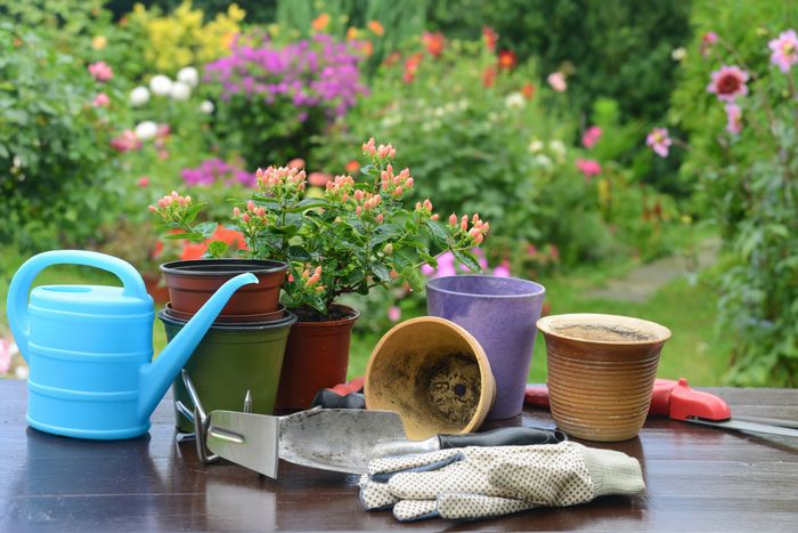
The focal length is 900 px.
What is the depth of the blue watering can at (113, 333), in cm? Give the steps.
Endpoints: (10, 281), (259, 281)
Real size ≈ 37.3 cm
Size in the image = 259 - 10 = 249 px
Depth = focal length × real size / size in the image = 900 × 37.3 / 249 = 134.8 cm
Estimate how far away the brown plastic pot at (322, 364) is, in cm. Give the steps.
Endpoints: (354, 309), (276, 411)
Real size ≈ 21.4 cm
Size in the image = √((354 - 276)² + (411 - 309)²) = 128 px
Depth = focal length × real size / size in the image = 900 × 21.4 / 128 = 150.5 cm
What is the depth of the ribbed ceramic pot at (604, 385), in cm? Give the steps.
Endpoints: (538, 329), (670, 329)
Real size ≈ 20.7 cm
Size in the image = 670 - 538 = 132 px
Depth = focal length × real size / size in the image = 900 × 20.7 / 132 = 141.1 cm
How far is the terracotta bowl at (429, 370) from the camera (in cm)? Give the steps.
Endpoints: (363, 382), (495, 382)
Real size ≈ 21.6 cm
Size in the image = 495 - 363 = 132 px
Depth = focal length × real size / size in the image = 900 × 21.6 / 132 = 147.3 cm
